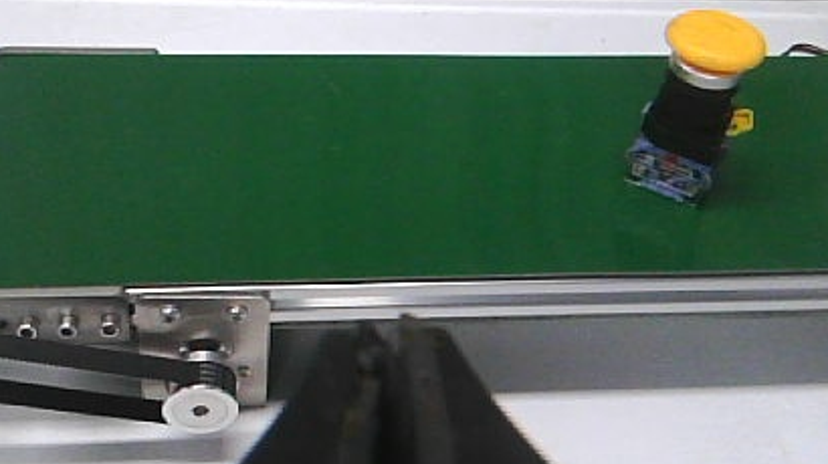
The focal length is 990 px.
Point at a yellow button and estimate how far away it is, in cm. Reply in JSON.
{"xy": [715, 41], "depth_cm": 38.6}
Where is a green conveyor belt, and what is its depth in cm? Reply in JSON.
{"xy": [106, 170], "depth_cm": 40.7}
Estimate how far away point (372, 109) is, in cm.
45.1
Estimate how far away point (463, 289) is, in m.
0.377
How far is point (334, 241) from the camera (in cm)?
38.6
